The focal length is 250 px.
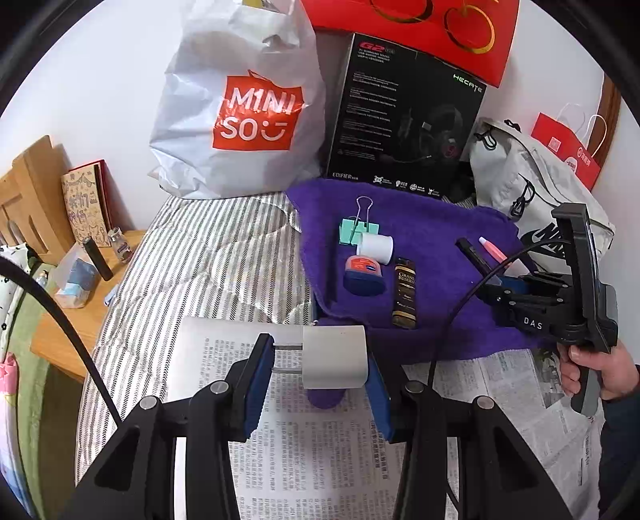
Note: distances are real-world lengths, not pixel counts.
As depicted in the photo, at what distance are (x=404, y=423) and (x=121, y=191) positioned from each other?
0.649 meters

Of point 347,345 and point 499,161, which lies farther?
point 499,161

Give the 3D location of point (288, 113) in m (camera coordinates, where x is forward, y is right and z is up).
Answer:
(0.203, -0.028, 0.164)

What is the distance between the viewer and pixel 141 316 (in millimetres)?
177

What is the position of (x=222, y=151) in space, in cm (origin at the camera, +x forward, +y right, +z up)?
(23.0, -10.2, 13.8)

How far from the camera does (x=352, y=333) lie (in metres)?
0.107

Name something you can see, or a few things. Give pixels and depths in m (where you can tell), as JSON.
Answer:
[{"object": "newspaper", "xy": [312, 459], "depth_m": 0.130}, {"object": "Miniso bag", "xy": [239, 104], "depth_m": 0.197}, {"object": "white plug adapter", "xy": [334, 357], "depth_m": 0.101}, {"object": "wooden bedside shelf", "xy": [52, 338]}, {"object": "purple towel", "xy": [432, 256], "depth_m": 0.270}]

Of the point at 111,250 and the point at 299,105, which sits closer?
the point at 299,105

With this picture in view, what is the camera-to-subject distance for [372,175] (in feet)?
1.129

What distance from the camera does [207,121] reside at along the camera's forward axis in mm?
207

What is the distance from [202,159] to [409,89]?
0.277m

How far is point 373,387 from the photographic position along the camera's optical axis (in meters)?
0.091

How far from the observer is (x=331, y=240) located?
24.7 cm

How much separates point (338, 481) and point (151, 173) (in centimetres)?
41.5

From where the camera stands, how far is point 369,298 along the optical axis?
218 mm

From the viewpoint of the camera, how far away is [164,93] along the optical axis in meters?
0.177

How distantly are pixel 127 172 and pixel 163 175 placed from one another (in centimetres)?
26.6

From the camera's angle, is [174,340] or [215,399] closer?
[215,399]
